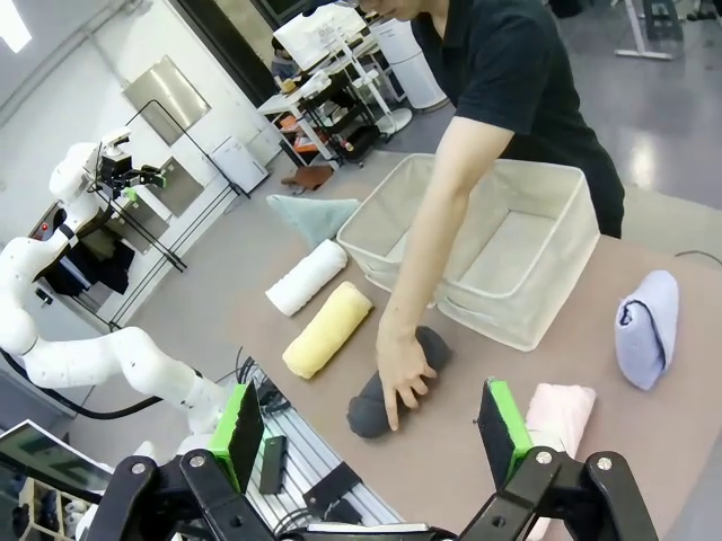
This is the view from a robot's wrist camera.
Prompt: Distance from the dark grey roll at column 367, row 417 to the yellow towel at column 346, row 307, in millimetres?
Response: 260 millimetres

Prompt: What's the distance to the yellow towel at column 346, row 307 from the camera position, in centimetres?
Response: 83 centimetres

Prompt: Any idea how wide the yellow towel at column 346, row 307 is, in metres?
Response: 0.08 metres

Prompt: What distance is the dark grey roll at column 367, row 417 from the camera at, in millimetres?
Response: 629 millimetres

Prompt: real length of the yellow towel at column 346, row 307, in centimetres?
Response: 21 centimetres

